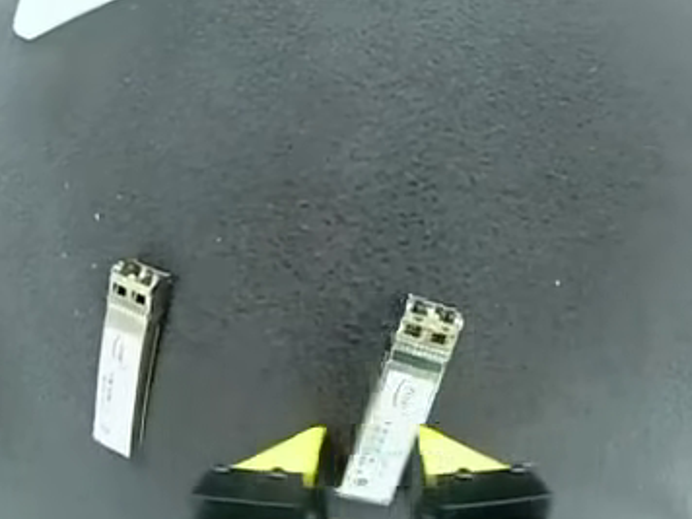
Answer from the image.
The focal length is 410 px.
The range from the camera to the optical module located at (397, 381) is 3.8 inches.
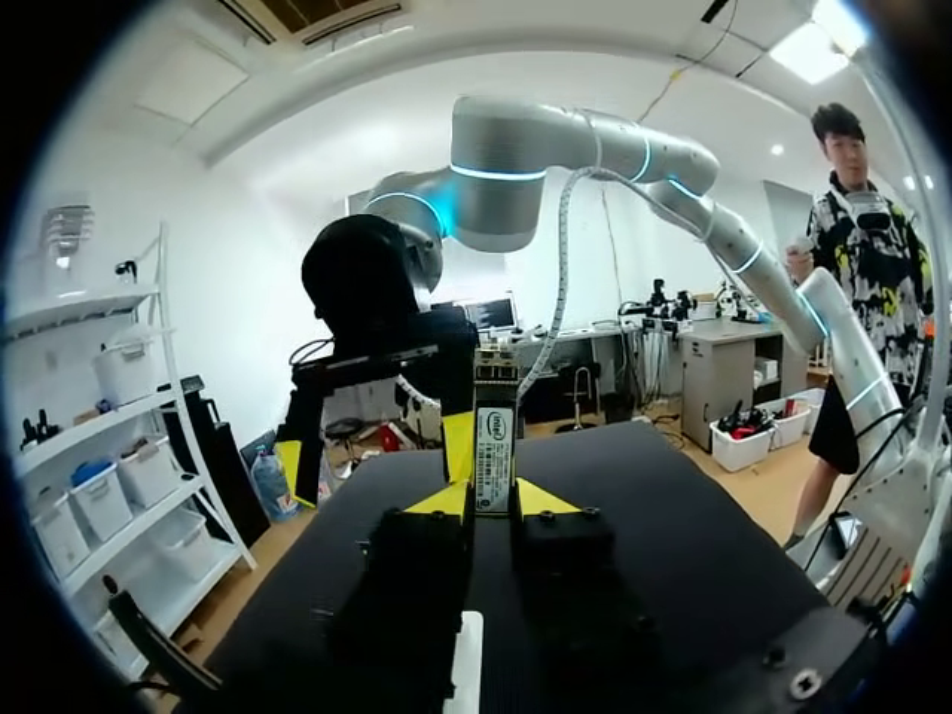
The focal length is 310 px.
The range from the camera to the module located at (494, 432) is 4.0 inches.
